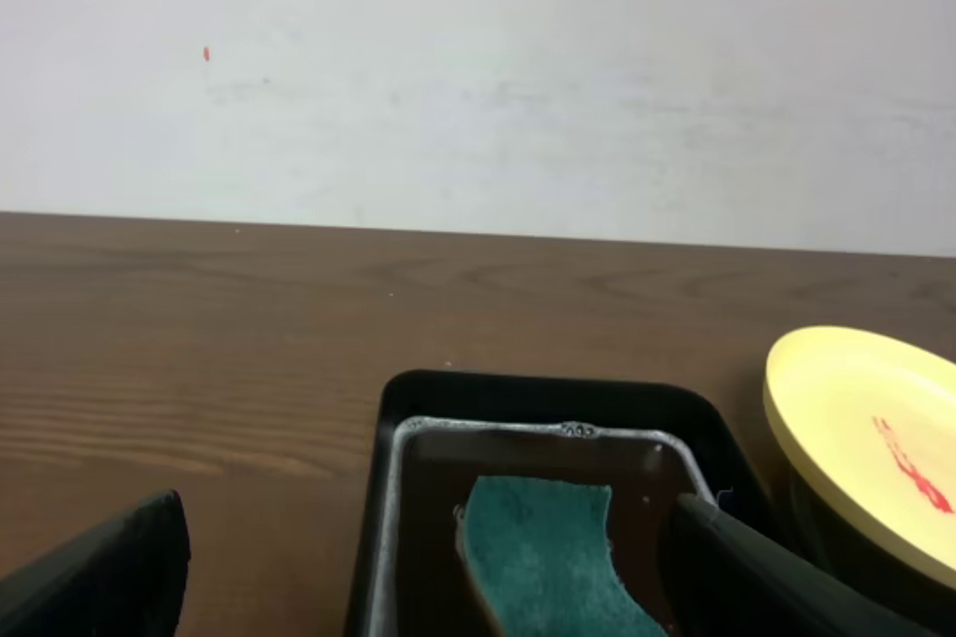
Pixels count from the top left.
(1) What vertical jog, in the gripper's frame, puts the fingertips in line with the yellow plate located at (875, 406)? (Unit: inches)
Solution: 5.0 in down.
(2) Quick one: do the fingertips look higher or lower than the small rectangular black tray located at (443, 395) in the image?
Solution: Lower.
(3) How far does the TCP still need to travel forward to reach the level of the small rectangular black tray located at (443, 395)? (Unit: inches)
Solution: 8.4 in.
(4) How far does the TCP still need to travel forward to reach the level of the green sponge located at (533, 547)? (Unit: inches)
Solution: 4.4 in.
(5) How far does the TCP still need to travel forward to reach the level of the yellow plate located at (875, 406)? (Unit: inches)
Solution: 8.6 in.
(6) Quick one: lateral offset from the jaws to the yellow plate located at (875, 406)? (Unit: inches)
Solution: 10.8 in right.
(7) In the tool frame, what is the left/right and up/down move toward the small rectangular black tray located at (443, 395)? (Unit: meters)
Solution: 0.011 m right, 0.116 m down.
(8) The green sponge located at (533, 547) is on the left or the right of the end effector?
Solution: Right.
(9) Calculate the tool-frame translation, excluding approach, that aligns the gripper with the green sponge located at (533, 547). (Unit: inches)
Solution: 1.9 in right, 5.0 in down.
